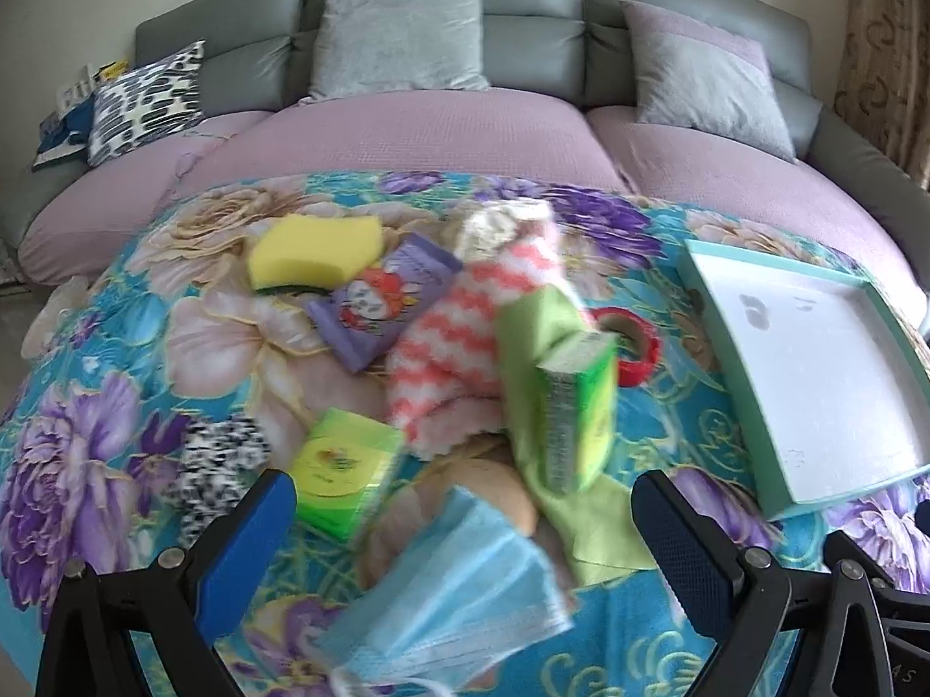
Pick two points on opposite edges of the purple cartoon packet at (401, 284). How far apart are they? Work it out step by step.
True span: about 10.2 cm
Endpoints: (326, 343), (446, 251)
Apparent span = sqrt((446 - 326)^2 + (343 - 251)^2) = 151 px
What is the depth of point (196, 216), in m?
0.367
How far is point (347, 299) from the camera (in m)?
0.245
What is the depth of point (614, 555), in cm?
16.3
